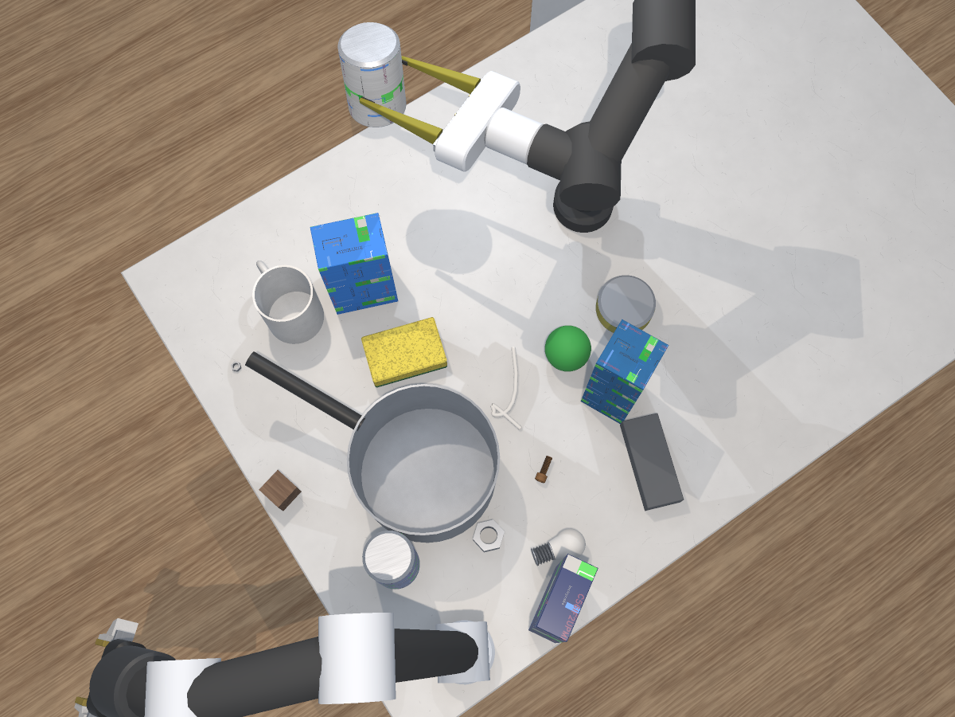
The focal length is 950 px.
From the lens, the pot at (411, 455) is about 136 centimeters away.
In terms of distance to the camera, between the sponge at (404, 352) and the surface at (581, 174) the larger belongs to the sponge at (404, 352).
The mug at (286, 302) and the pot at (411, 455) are 30 centimeters apart.
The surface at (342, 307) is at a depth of 140 centimeters.
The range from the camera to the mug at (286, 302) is 142 centimeters.
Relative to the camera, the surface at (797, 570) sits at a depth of 203 centimeters.
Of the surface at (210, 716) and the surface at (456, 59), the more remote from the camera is the surface at (456, 59).
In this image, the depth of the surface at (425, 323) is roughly 139 centimeters.
